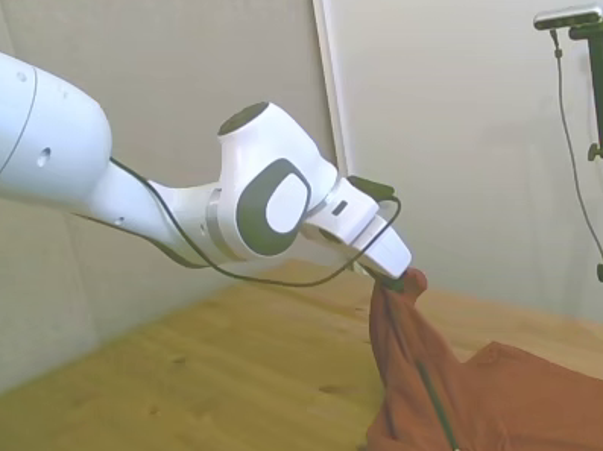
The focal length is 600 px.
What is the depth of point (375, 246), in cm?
71.8
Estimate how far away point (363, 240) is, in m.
0.715
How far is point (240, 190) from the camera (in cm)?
63.5
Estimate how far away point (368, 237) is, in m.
0.716
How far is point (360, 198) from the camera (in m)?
0.723
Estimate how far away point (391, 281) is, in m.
0.850
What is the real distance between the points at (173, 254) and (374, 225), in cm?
23.6
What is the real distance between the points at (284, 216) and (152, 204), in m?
0.150
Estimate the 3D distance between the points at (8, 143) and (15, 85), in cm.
4.4
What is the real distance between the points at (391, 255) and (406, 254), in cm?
2.2
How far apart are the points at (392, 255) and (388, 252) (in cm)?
0.8
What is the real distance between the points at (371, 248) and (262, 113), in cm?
20.1
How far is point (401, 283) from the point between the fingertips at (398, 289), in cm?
1.6
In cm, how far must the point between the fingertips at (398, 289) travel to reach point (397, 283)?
2.1
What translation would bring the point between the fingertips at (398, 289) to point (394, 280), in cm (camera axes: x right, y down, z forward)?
-0.7, -1.7, -2.4
